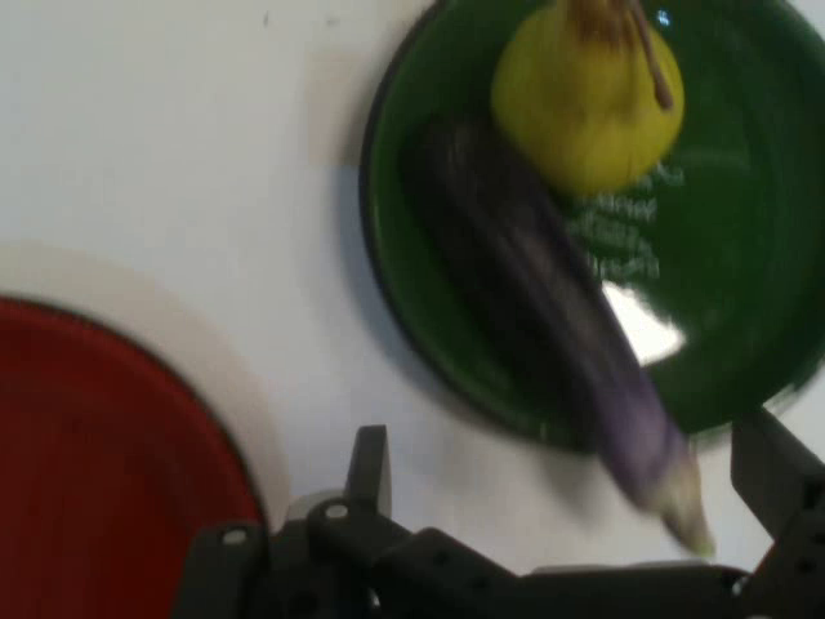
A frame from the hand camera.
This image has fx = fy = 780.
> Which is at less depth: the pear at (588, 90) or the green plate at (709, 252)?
The closer one is the pear.
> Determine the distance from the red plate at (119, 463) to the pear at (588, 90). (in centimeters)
About 24.4 cm.
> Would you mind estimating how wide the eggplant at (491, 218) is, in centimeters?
Somewhere near 4.2 cm.
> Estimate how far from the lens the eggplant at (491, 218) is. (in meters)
Estimated at 0.321 m.
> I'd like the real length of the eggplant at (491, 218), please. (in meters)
My estimate is 0.185 m.
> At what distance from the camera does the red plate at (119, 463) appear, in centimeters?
About 32.9 cm from the camera.
